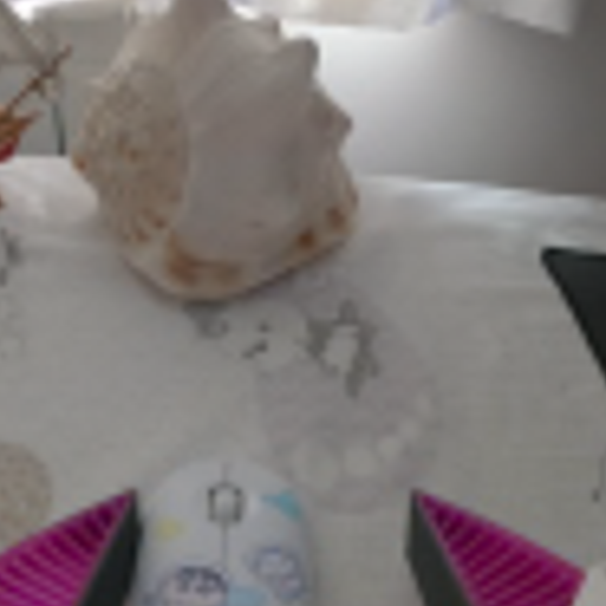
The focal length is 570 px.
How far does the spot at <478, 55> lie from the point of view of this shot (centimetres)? Roughly 61.5 cm.
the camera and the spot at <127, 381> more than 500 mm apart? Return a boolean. False
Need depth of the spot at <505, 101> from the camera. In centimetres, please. It's about 64.8 cm away.
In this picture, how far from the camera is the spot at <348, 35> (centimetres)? Its depth is about 61.2 cm.
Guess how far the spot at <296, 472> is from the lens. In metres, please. Its depth is about 0.229 m.
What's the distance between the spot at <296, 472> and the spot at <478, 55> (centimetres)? 57.2 cm
